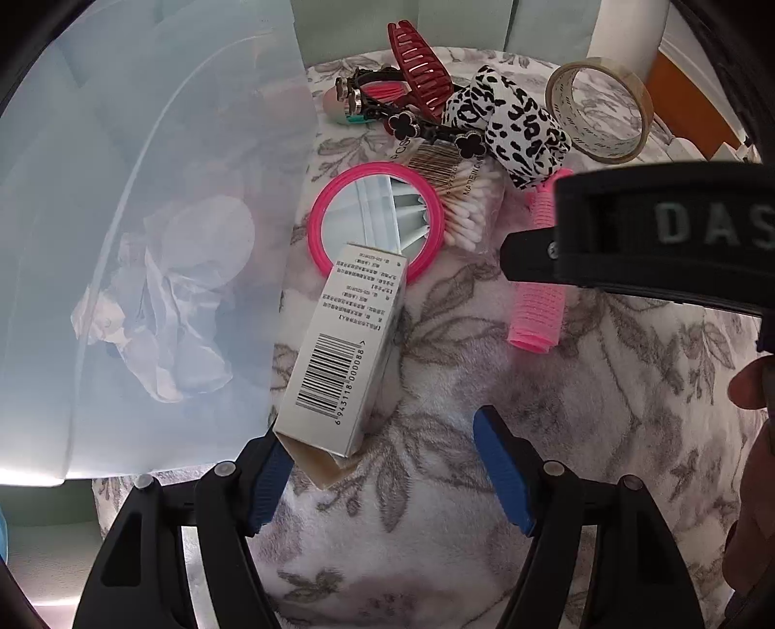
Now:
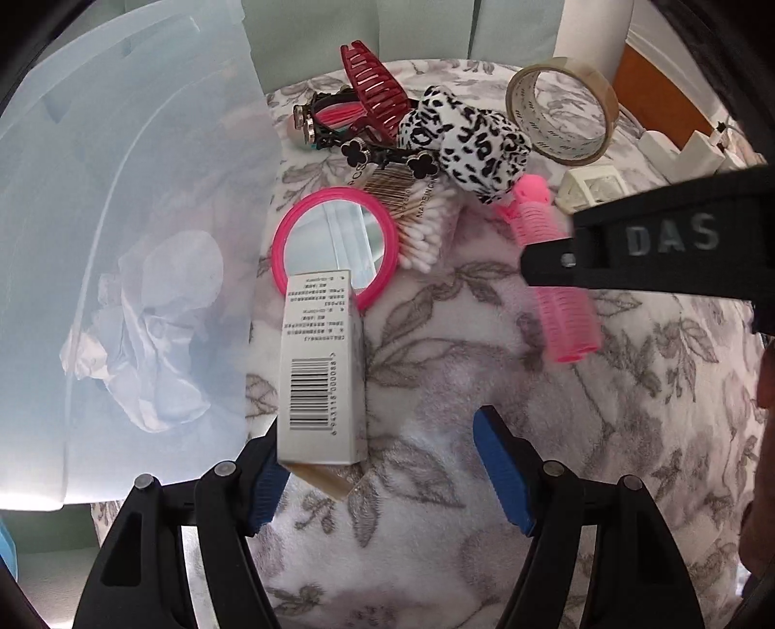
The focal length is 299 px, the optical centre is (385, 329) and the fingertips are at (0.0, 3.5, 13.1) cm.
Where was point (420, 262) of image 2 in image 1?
[465, 239]
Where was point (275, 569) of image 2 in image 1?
[291, 553]
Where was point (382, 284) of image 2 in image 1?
[428, 260]
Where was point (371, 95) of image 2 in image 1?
[416, 74]
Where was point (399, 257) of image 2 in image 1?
[445, 234]
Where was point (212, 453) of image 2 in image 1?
[231, 426]
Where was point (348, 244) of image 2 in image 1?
[388, 220]
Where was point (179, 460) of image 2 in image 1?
[195, 433]
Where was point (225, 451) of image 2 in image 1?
[245, 425]
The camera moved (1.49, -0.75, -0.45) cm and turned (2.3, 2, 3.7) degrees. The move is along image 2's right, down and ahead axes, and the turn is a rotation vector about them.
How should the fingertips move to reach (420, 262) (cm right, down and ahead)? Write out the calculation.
In image 1: (465, 239)
Lens distortion: too large to triangulate
Depth by eye ≈ 15.6 cm
Right of the camera = (x − centre x) × depth / focal length = (420 − 385) × 15.6 / 299 = 1.8 cm
Down from the camera = (y − centre y) × depth / focal length = (262 − 329) × 15.6 / 299 = -3.5 cm
Offset = (right, down, depth) − fingertips = (1.8, -3.5, 15.6) − (0.0, 3.5, 13.1) = (1.8, -7.0, 2.5) cm
Would closing now pinch that exact spot? no
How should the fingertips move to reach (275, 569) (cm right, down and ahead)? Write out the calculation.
In image 1: (291, 553)
Lens distortion: too large to triangulate
Depth by eye ≈ 11.4 cm
Right of the camera ≈ -6.0 cm
Down from the camera ≈ 13.1 cm
Offset = (right, down, depth) − fingertips = (-6.0, 13.1, 11.4) − (0.0, 3.5, 13.1) = (-6.0, 9.6, -1.7) cm
Would closing now pinch that exact spot? no
